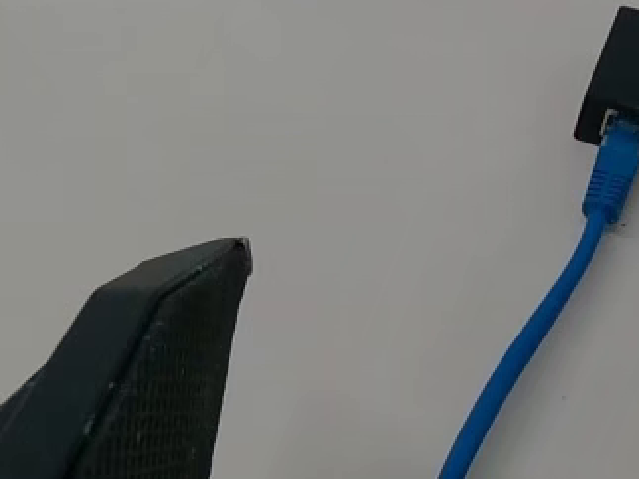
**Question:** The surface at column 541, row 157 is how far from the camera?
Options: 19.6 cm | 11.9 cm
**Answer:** 19.6 cm

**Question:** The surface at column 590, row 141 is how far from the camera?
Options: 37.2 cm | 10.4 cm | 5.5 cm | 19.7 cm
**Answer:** 19.7 cm

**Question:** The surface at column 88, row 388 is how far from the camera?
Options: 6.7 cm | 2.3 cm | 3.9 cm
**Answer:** 6.7 cm

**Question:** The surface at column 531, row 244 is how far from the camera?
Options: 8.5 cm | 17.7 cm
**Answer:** 17.7 cm

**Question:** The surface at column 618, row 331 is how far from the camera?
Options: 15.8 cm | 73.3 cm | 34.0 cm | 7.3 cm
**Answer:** 15.8 cm

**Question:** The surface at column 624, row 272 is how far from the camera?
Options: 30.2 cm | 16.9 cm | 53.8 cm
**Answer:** 16.9 cm

